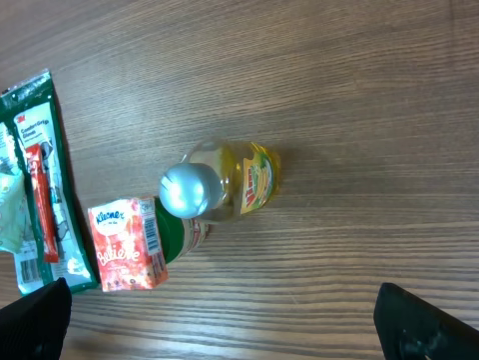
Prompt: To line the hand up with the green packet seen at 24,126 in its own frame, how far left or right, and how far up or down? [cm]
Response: left: 26.5 cm; down: 4.2 cm

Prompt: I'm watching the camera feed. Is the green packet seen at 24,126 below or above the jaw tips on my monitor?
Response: above

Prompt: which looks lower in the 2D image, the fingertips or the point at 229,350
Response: the point at 229,350

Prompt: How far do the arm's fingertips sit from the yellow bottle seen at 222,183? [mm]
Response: 106 mm

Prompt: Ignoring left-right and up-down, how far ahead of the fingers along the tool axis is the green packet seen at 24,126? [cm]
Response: 34.4 cm

